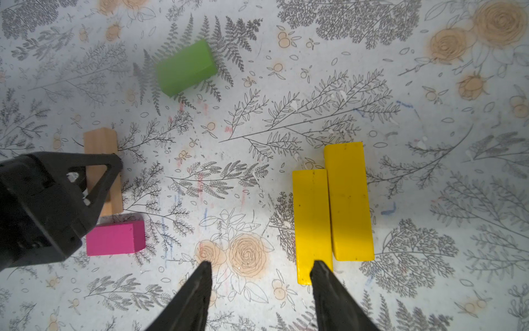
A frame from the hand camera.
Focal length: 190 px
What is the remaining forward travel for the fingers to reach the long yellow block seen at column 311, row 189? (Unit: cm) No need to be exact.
7
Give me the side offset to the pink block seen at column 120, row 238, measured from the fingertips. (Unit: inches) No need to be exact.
6 to the left
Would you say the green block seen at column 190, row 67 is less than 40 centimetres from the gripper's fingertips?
yep
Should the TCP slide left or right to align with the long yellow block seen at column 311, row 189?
right
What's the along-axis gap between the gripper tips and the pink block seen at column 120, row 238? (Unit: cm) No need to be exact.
8
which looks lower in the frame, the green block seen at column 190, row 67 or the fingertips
the fingertips
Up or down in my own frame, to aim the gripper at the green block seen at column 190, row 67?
up
